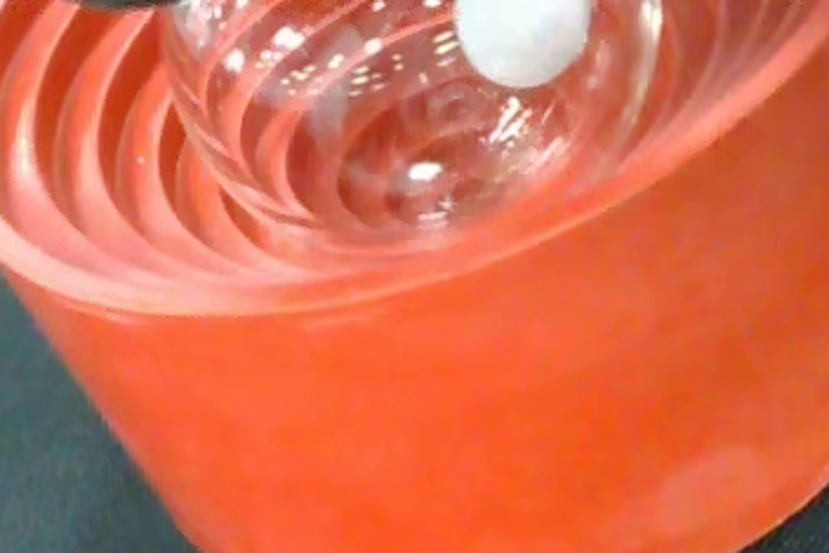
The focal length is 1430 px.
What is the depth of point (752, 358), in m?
0.123
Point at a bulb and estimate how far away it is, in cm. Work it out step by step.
Position in the image: (425, 55)
Edge pixels: (163, 21), (658, 21)
Apparent size = 658 - 163 = 495 px
True size ≈ 4.6 cm
Distance from the camera = focal length * true size / apparent size = 1430 * 4.6 / 495 = 13.3 cm
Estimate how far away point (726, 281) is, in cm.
11.5
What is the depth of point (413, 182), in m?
0.134
